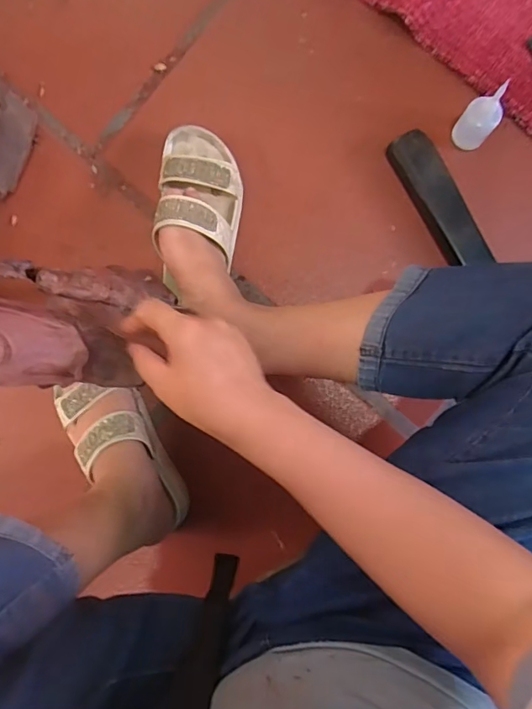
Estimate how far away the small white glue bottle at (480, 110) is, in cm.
50.3
